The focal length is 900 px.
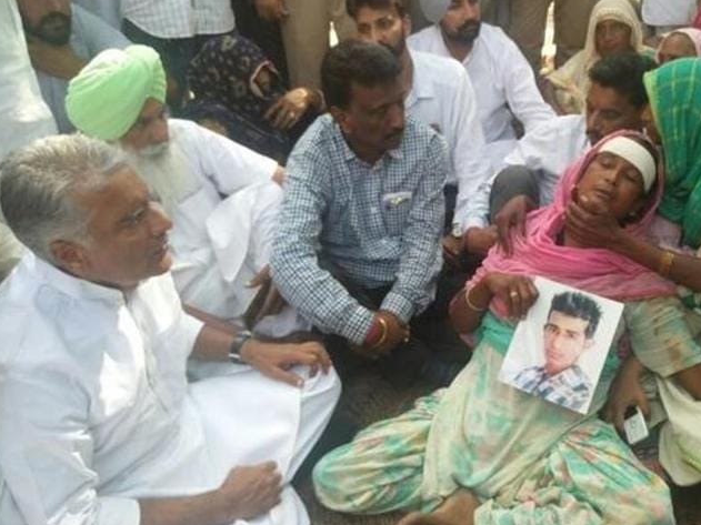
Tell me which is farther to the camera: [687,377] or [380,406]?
[380,406]

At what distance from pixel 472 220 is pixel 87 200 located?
1.71 m

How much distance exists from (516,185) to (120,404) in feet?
5.59

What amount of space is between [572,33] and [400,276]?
271 centimetres

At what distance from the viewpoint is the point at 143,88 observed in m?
3.02

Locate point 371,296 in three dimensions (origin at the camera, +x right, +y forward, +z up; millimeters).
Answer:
(74, 3154, -121)

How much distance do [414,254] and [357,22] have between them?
139cm

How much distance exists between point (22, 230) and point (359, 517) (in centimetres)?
130

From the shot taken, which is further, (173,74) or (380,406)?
(173,74)

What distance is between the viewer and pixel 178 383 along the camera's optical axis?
8.26ft

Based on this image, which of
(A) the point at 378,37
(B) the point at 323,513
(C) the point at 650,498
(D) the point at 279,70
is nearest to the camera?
(C) the point at 650,498

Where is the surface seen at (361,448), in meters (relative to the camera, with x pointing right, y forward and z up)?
(0.03, 2.63, -0.55)

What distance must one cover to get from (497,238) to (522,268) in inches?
15.1

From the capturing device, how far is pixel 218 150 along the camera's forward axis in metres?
3.29

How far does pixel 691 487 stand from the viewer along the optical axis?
270 centimetres

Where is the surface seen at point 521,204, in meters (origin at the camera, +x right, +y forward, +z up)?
(0.53, 2.81, 0.18)

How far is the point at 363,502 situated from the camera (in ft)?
8.53

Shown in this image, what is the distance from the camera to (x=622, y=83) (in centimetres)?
292

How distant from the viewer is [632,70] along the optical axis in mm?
2924

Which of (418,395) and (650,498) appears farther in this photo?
(418,395)

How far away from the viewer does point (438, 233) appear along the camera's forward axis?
3098mm

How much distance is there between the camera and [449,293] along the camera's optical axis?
3.36 meters

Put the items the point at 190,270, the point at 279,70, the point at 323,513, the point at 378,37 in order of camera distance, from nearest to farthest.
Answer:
the point at 323,513 < the point at 190,270 < the point at 378,37 < the point at 279,70
